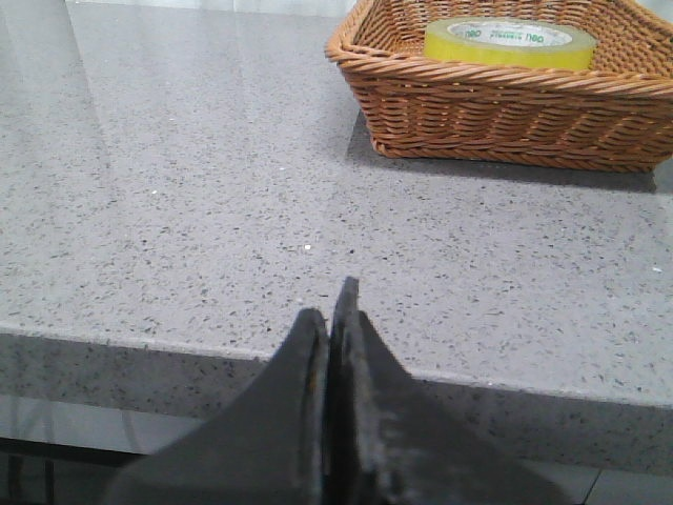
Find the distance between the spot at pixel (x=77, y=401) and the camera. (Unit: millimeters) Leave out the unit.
203
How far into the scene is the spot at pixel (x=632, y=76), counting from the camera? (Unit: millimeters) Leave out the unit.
263
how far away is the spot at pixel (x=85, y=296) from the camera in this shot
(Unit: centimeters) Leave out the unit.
21.0
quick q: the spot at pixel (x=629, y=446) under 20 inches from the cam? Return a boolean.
True
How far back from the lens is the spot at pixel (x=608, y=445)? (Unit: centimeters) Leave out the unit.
18.2
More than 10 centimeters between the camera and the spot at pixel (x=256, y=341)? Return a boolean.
True
